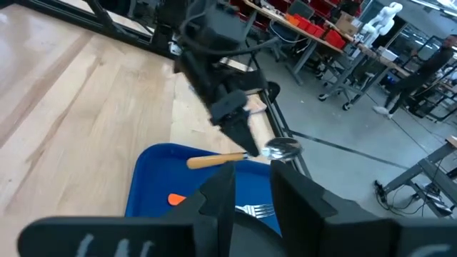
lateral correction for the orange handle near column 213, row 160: left
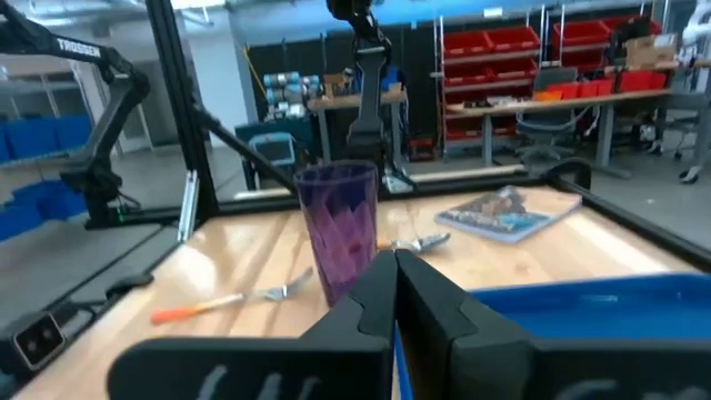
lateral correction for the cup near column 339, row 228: left
